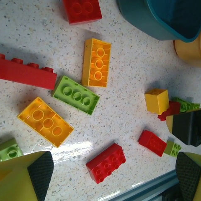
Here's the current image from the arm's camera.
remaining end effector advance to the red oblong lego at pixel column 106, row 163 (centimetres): 12
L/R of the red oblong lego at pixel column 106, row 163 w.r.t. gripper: left
